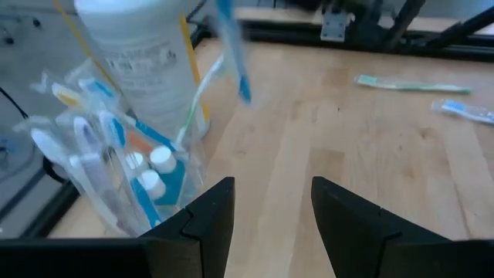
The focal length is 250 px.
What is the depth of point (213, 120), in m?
0.425
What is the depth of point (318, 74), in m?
0.489
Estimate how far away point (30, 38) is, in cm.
263.6
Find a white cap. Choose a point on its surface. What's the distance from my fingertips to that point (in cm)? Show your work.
Where the fingertips would meet: pixel (272, 185), depth ≈ 11.0 cm
White cap: pixel (162, 157), depth ≈ 26.0 cm
Forward = object depth - fingertip depth = 26.0 - 11.0 = 15.0 cm
Right of the fingertips ≈ -10.0 cm
Down from the fingertips ≈ -0.2 cm
Distance = sqrt(forward^2 + right^2 + down^2) = sqrt(15.0^2 + (-10.0)^2 + (-0.2)^2) = 18.0 cm
